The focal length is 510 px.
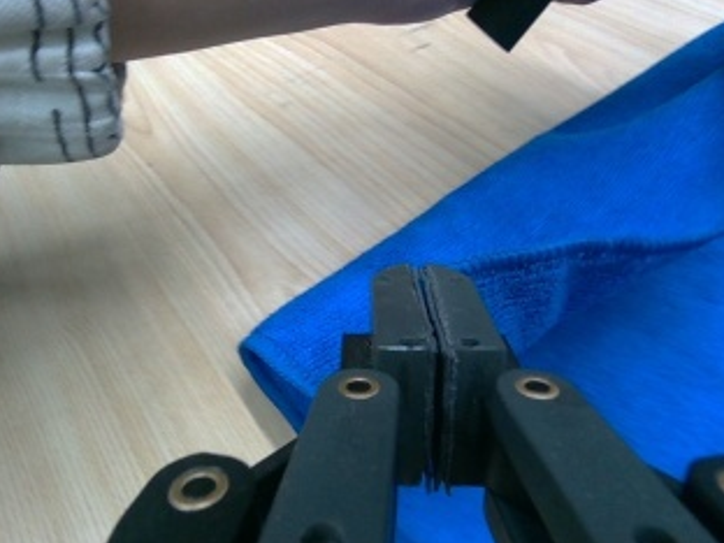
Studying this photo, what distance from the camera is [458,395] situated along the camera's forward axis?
7.5 centimetres

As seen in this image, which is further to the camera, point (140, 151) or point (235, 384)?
point (140, 151)

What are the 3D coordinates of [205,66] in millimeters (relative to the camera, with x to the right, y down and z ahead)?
(-99, -130, 321)

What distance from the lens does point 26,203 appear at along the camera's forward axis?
24.9cm

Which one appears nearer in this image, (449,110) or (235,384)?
(235,384)

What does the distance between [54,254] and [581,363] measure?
0.22 metres

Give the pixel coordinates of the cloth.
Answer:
[697, 170]

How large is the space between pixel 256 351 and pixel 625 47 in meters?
0.30

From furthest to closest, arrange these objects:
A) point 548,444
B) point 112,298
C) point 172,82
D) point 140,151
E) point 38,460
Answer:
1. point 172,82
2. point 140,151
3. point 112,298
4. point 38,460
5. point 548,444

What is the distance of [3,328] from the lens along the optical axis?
0.20 metres

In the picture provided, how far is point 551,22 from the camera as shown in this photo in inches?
13.19

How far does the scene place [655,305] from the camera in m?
0.19

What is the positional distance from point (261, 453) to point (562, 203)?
148 millimetres

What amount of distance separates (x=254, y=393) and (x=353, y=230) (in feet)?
0.28

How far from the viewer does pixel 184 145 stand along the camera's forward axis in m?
0.27

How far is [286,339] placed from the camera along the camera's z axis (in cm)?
16.9

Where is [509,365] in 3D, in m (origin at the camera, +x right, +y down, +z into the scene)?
(0.023, 0.015, 0.079)

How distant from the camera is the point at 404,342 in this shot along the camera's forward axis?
3.08 inches
